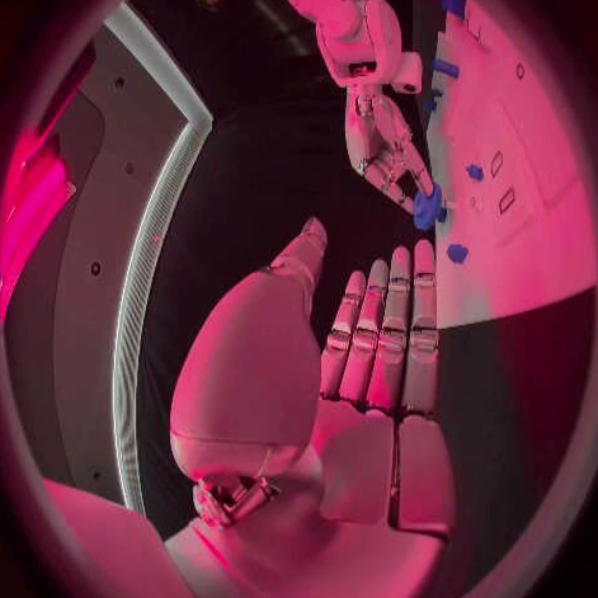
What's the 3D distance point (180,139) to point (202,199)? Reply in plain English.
It's about 81.3 cm.

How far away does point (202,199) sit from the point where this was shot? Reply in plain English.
It's 105.0 cm away.

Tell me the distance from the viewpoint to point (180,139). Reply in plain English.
Point (180,139) sits about 115.3 cm away.

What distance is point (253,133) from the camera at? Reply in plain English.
Roughly 106.3 cm.

